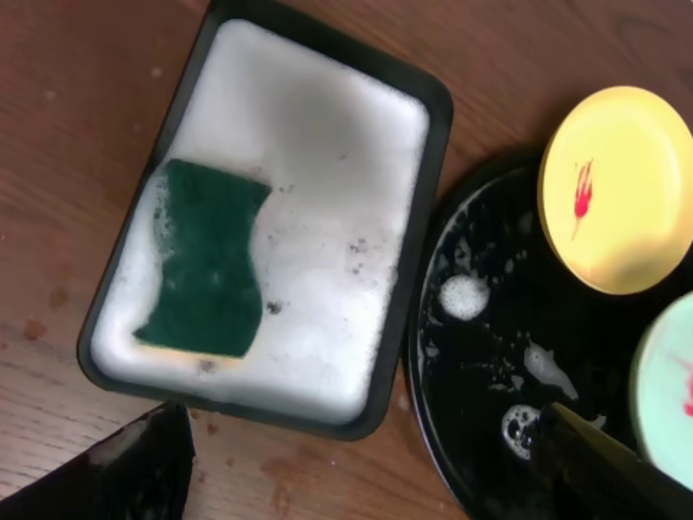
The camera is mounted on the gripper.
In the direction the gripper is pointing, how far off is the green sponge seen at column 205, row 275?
18.4cm.
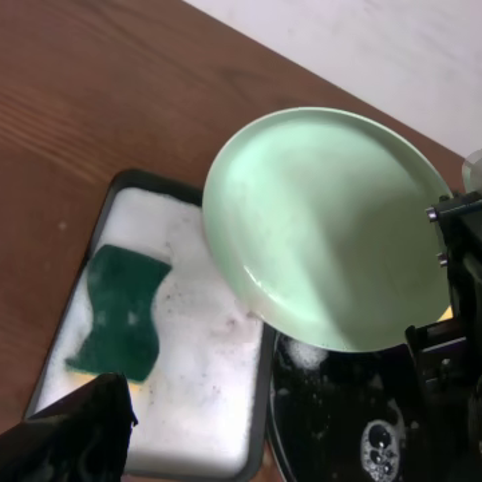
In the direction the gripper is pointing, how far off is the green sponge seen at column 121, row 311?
24.2cm.
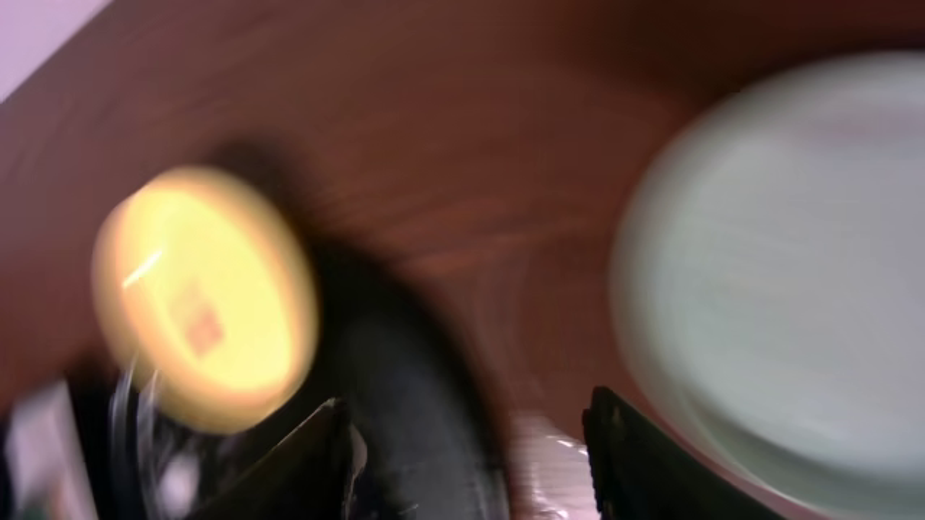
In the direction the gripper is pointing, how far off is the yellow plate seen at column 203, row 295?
23.4cm.
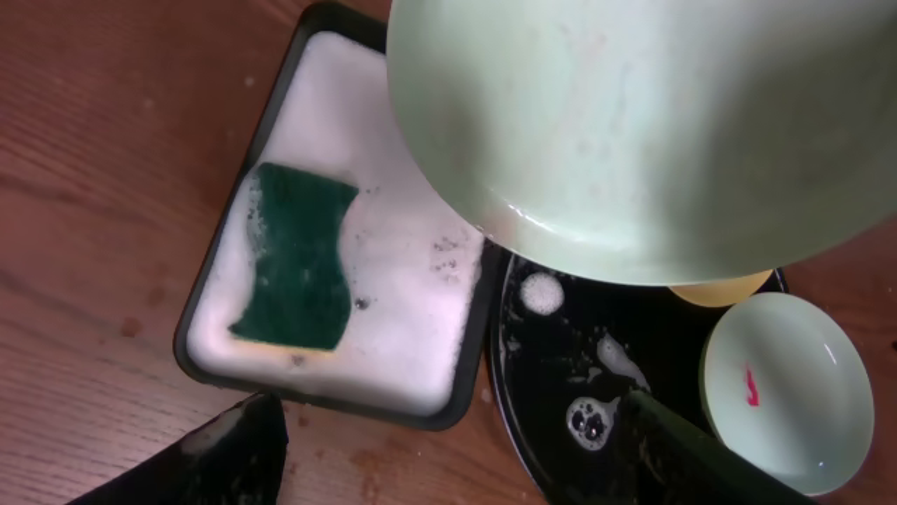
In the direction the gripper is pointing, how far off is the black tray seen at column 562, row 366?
23.1cm.
